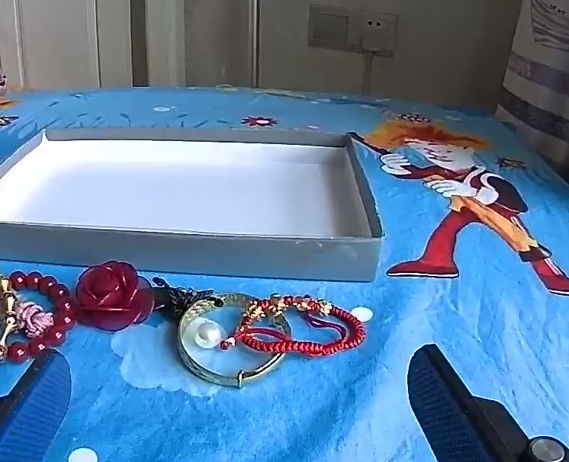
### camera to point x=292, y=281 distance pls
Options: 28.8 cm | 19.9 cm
28.8 cm

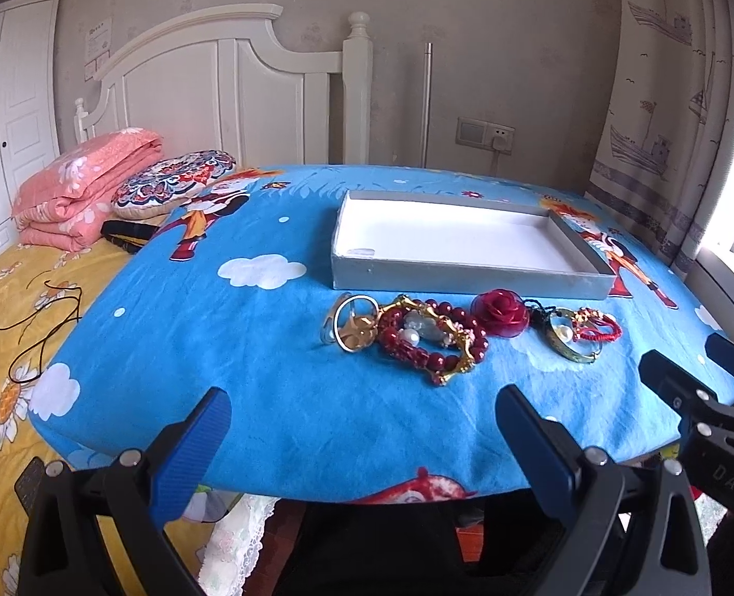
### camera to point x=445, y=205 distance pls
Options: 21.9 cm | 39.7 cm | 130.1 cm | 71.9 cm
39.7 cm

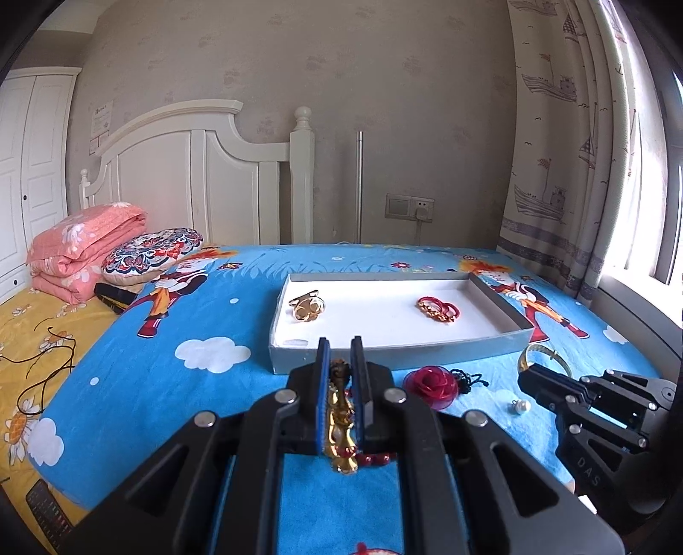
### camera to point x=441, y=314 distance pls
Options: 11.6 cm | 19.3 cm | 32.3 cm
32.3 cm

